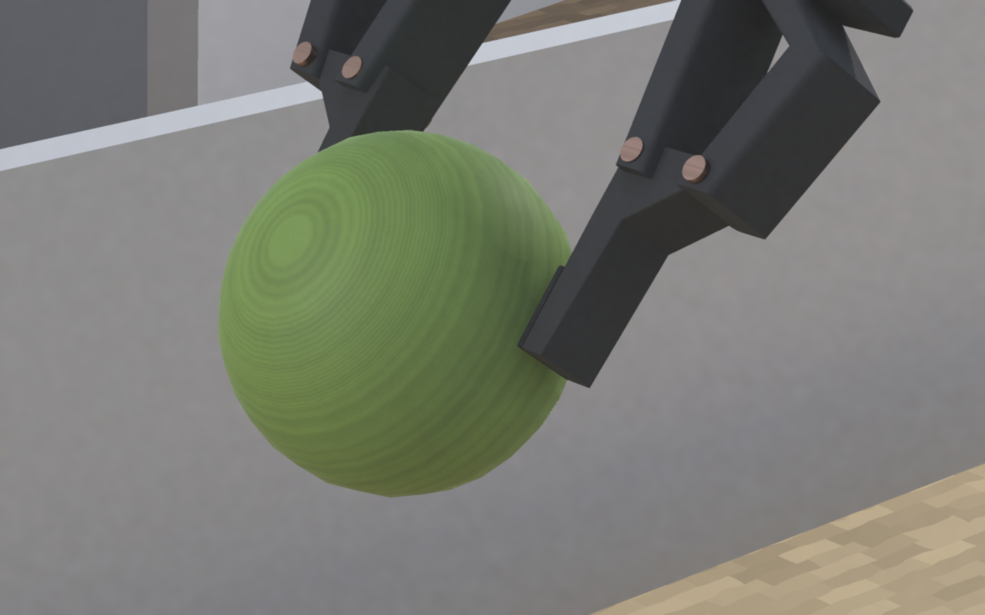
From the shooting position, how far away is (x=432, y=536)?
1368 millimetres

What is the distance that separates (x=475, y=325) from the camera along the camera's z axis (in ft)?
1.809

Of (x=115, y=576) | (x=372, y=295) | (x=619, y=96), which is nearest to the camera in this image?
(x=372, y=295)

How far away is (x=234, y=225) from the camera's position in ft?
4.085

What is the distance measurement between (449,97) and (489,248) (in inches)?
29.64

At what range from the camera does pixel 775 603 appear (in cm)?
132.7

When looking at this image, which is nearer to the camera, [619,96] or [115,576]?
[115,576]

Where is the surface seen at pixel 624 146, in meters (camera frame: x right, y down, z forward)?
(0.022, -0.027, 0.555)

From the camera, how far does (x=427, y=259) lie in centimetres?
55.1

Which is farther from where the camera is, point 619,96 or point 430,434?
point 619,96

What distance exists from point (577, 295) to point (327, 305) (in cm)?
4.1

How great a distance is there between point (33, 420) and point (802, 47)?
2.301 ft

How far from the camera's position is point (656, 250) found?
0.560 meters

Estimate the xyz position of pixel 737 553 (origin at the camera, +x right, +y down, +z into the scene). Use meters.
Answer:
(0.110, 0.110, 1.511)

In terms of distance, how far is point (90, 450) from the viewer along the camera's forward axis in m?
1.227

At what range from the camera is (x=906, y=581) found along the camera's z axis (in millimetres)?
1351

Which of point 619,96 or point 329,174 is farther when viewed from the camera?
point 619,96

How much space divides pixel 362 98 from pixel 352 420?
78mm

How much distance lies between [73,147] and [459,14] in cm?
59.3

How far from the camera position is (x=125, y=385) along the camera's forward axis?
1.230 meters

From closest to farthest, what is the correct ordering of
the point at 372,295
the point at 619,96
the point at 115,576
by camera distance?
the point at 372,295 → the point at 115,576 → the point at 619,96

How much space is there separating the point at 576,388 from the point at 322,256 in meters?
0.853

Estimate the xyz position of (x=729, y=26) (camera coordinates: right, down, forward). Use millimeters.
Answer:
(39, -47, 561)
